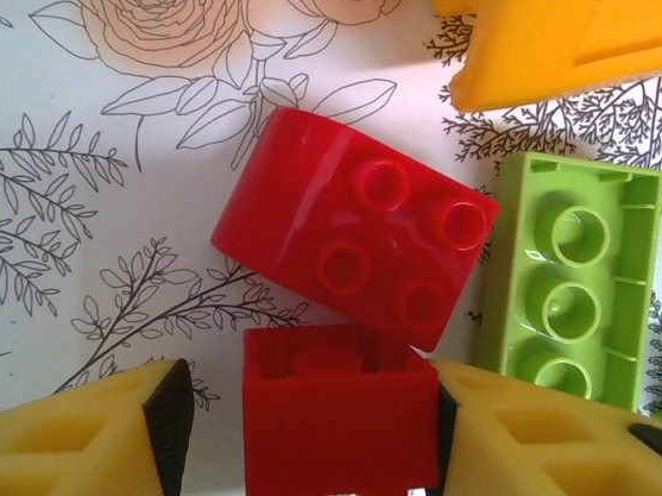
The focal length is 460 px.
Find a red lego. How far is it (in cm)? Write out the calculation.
Position in the image: (332, 215)
Edge pixels: (244, 171), (466, 280)
Size in pixels = √((466 − 244)² + (280 − 171)²) = 247 px
Actual size ≈ 4.8 cm
Distance from the camera = focal length × actual size ÷ size in pixels = 460 × 4.8 ÷ 247 = 8.9 cm
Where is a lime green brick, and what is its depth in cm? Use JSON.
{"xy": [575, 237], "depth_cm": 10.0}
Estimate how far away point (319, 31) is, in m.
0.103
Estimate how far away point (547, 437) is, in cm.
6.9
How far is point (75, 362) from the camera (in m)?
0.099
